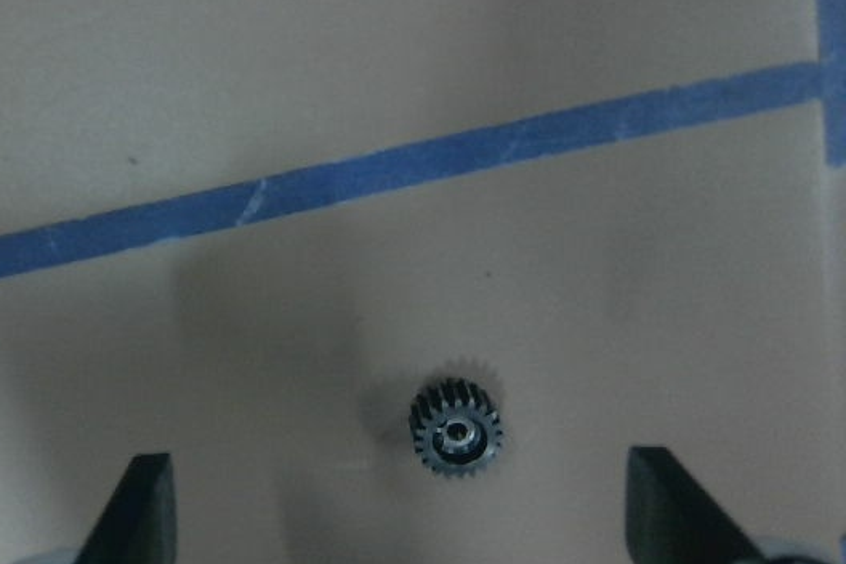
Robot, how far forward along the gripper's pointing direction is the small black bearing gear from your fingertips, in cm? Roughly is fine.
2 cm
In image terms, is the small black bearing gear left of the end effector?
no
